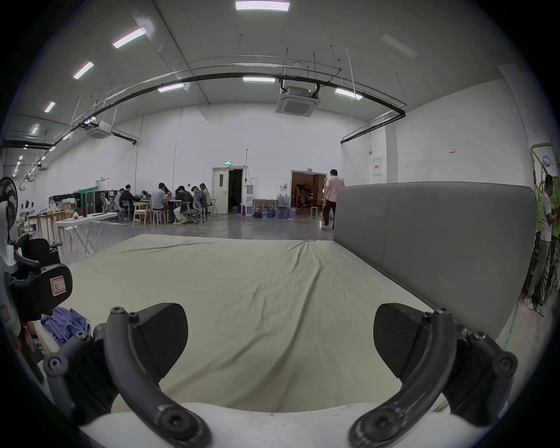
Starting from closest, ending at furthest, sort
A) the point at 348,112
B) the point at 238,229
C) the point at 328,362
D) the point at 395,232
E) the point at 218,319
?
1. the point at 328,362
2. the point at 218,319
3. the point at 395,232
4. the point at 238,229
5. the point at 348,112

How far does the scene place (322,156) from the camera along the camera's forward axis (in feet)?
23.370

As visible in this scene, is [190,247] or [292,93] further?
[292,93]

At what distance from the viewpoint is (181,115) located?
5921 millimetres

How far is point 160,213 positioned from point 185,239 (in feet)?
13.612

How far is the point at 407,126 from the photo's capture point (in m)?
4.913

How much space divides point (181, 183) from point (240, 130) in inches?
140.58

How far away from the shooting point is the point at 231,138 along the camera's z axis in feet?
21.337

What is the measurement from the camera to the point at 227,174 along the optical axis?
22.491ft

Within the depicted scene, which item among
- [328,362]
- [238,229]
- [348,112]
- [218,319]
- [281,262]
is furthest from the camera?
[348,112]

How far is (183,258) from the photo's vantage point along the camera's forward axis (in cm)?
90.1

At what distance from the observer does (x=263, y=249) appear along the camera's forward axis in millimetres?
1195

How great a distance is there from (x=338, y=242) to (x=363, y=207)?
479mm

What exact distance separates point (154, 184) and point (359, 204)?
8580 millimetres

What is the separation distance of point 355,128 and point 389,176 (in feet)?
10.116

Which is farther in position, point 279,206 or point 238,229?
point 279,206

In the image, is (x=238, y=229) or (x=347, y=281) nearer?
(x=347, y=281)

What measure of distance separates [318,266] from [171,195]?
5284 millimetres

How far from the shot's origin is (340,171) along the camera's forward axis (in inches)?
288.72

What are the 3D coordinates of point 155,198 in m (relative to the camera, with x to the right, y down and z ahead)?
(-3.602, -0.754, 3.910)

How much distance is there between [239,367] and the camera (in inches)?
11.30

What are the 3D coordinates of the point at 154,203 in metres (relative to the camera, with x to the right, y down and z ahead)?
(-3.645, -0.610, 3.903)

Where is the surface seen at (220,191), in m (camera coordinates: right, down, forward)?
(-2.642, -1.442, 6.931)
